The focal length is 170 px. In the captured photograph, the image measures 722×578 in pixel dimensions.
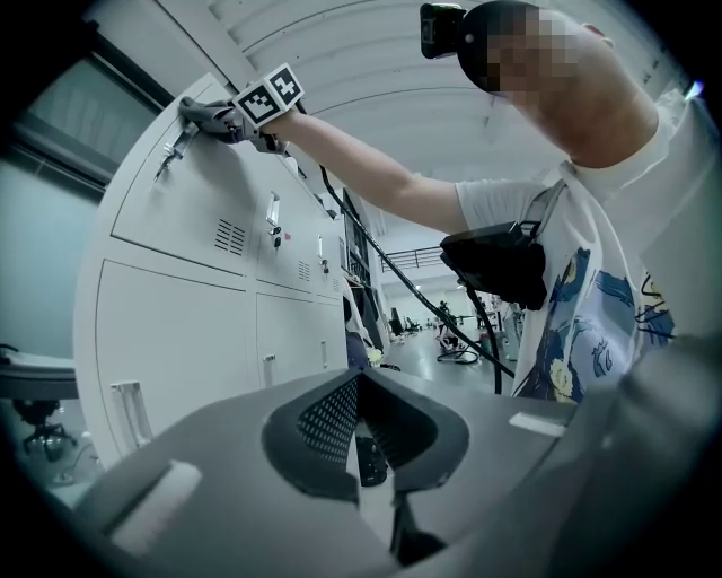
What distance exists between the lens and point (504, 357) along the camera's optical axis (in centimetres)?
243.9

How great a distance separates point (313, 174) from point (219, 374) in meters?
1.906

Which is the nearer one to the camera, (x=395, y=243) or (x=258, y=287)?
(x=258, y=287)

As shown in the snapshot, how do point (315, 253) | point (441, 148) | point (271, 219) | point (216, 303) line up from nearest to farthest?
point (216, 303) → point (271, 219) → point (315, 253) → point (441, 148)

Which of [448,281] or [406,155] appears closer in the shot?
[406,155]

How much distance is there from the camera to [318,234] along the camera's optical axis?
712 mm

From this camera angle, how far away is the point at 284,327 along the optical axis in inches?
16.89

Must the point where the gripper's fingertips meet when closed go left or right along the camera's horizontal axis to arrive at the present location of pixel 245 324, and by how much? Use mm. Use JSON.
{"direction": "left", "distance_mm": 248}

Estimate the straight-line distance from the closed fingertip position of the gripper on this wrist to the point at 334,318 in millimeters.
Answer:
682

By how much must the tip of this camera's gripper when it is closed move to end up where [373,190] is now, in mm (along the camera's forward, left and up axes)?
(181, -14, 233)

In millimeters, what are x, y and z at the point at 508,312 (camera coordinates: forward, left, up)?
(2185, -2302, -399)

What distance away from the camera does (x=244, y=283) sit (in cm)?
31.7

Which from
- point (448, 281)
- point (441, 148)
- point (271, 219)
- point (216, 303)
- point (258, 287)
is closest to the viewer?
point (216, 303)

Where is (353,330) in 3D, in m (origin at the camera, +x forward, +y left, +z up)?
(1.417, 0.071, -0.369)

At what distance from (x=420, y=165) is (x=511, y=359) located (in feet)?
10.685

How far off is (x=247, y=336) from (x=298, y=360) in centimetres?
19.9

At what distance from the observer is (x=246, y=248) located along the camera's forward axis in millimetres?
330

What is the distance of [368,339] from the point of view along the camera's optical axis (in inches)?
56.76

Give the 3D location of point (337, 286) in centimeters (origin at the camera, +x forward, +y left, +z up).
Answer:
(87.0, 12.5, 0.4)

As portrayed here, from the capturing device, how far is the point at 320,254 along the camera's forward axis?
2.322 ft

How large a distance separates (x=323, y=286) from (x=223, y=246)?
1.460 feet

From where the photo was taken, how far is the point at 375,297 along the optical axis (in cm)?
200.8

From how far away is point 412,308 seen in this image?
6.073 m

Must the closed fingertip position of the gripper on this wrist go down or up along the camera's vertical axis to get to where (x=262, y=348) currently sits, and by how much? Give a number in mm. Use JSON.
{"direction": "down", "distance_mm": 85}

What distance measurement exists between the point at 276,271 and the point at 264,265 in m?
0.046

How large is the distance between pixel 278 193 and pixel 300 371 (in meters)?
0.542
